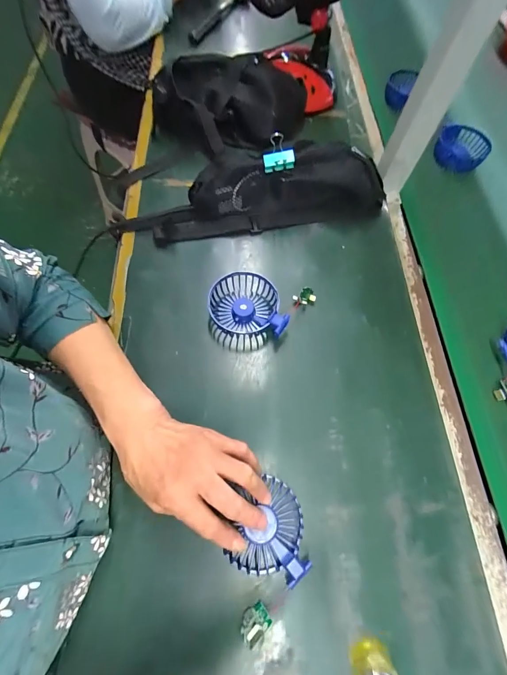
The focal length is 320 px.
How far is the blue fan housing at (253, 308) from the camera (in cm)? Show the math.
Endpoints: (209, 314), (287, 315)
Real span ≈ 10.3 cm
Span in the image = √((287 − 209)² + (315 − 314)²) = 78 px
Depth = focal length × real span / span in the image = 320 × 10.3 / 78 = 42.3 cm
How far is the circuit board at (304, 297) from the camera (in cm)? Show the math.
Endpoints: (292, 296), (316, 296)
Real span ≈ 3.1 cm
Span in the image = 316 − 292 = 24 px
Depth = focal length × real span / span in the image = 320 × 3.1 / 24 = 41.3 cm
